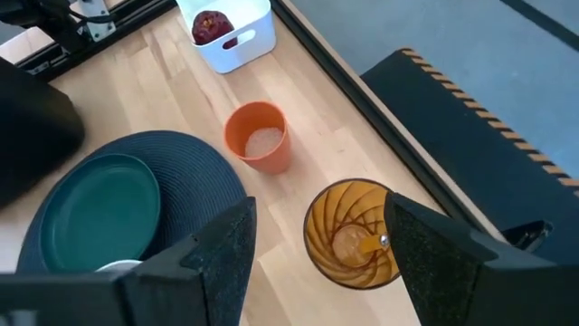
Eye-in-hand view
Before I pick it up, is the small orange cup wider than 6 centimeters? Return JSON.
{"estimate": true}

